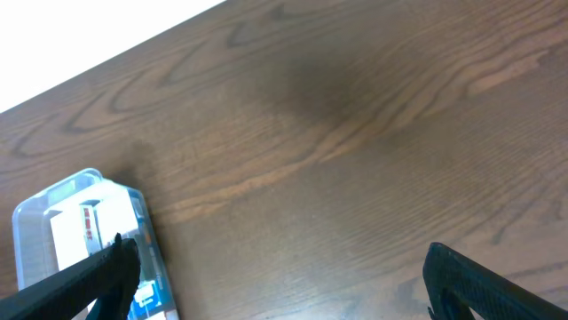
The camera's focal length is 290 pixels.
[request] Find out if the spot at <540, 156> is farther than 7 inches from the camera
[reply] yes
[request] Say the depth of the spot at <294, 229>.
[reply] 15.4 inches
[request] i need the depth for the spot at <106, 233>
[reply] 16.0 inches
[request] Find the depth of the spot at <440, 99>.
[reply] 15.6 inches
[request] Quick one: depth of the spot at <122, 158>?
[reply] 18.8 inches
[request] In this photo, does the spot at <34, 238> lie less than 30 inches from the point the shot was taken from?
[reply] yes
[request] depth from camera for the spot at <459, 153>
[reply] 14.7 inches
